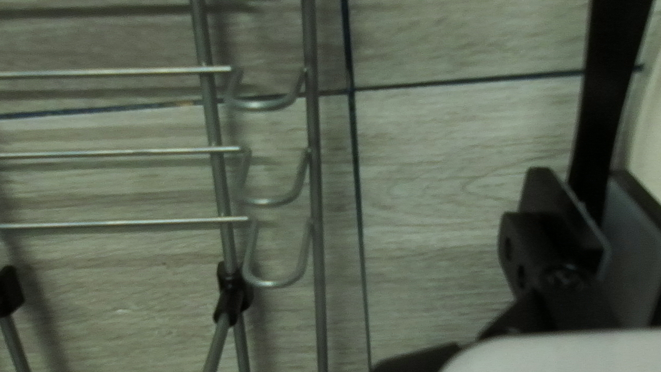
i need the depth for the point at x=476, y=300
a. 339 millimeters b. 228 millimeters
b
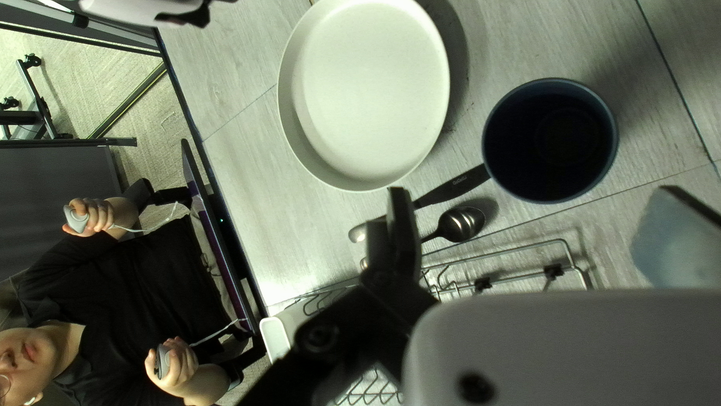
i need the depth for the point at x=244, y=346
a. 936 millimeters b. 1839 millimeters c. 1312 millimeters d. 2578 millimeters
c
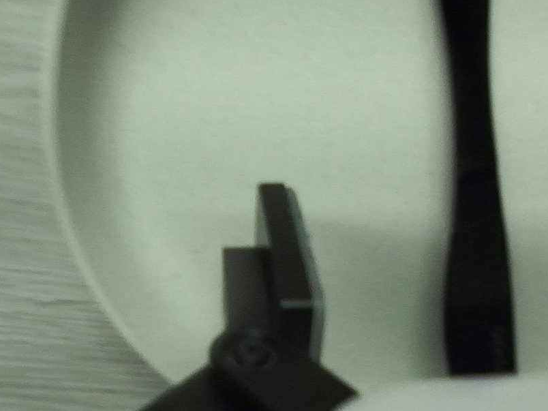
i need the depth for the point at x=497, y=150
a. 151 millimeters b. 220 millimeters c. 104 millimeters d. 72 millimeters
b
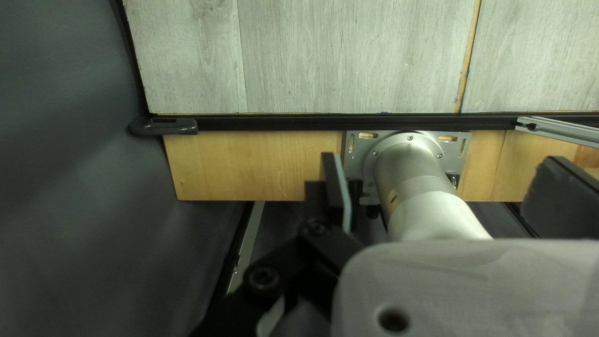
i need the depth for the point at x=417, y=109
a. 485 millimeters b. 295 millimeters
a
